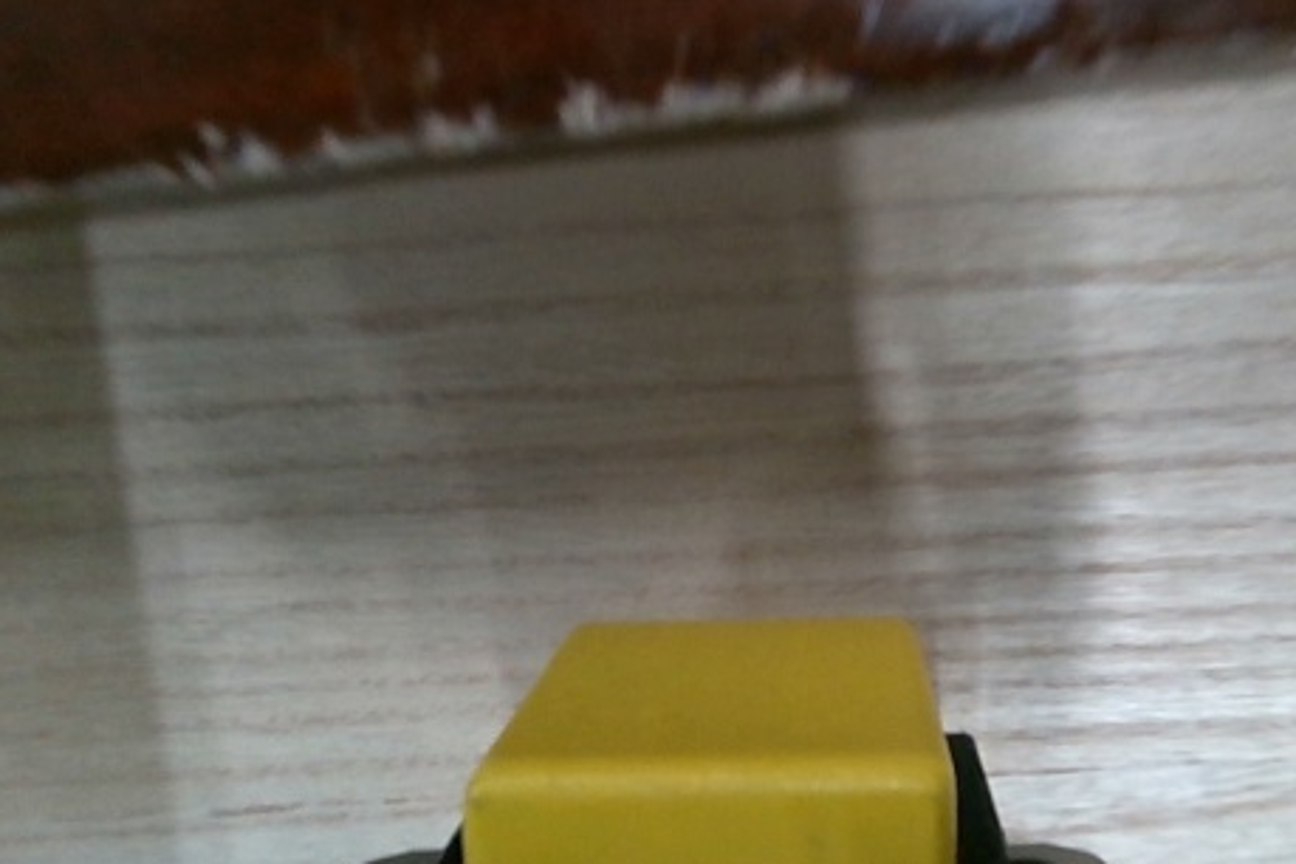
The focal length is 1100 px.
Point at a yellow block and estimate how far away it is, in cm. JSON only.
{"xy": [710, 823], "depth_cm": 11.2}
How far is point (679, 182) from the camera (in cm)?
16.4
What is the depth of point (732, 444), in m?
0.167
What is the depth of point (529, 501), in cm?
16.9
